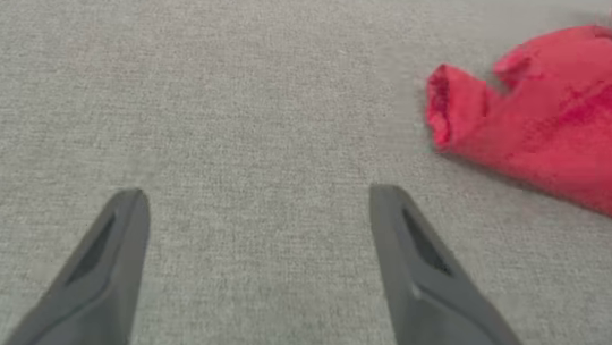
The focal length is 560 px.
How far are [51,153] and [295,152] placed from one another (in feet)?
0.305

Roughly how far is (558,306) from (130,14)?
0.234m

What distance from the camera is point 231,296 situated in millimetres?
178

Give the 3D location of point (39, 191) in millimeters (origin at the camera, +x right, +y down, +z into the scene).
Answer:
(-94, 7, 192)

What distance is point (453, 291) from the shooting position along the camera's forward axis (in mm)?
83

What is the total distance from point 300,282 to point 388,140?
0.079m

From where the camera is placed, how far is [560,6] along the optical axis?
14.29 inches

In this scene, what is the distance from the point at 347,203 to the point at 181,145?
0.067 metres

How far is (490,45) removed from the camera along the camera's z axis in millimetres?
305

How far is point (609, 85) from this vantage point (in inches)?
8.59

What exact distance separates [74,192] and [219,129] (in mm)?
61

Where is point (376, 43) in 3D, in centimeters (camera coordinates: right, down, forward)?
(3.6, -6.7, 29.0)

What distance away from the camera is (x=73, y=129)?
214 millimetres

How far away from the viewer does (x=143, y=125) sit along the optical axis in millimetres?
222

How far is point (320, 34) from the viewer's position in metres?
0.290

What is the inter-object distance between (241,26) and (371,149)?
0.105m

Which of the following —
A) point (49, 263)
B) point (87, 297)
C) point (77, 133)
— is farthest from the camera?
point (77, 133)

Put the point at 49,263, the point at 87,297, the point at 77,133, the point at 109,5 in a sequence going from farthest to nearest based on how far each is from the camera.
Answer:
the point at 109,5
the point at 77,133
the point at 49,263
the point at 87,297

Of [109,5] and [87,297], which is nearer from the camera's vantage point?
[87,297]

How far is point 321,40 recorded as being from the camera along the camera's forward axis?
11.30 inches

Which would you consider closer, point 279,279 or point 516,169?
point 279,279

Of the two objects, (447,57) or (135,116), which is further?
(447,57)

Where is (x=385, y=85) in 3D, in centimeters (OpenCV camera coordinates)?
(3.7, -4.1, 26.4)
